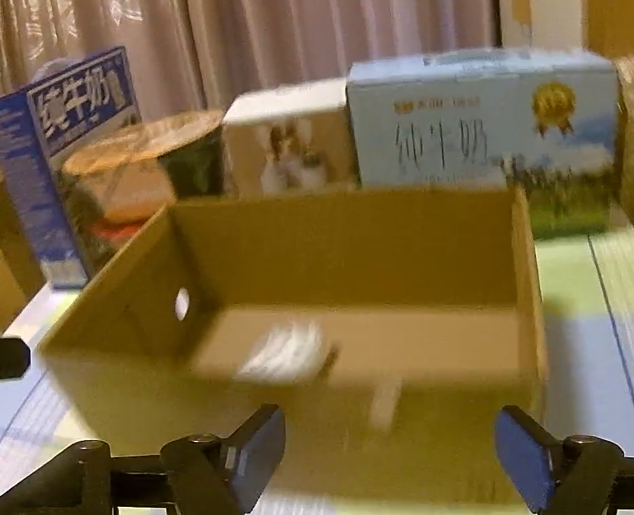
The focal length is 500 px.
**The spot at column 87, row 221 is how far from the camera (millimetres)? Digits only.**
587

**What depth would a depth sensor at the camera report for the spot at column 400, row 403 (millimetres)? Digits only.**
241

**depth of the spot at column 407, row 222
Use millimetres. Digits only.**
423

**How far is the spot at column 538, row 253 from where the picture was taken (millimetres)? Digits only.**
517

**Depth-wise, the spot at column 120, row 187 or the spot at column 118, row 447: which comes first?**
spot at column 118, row 447

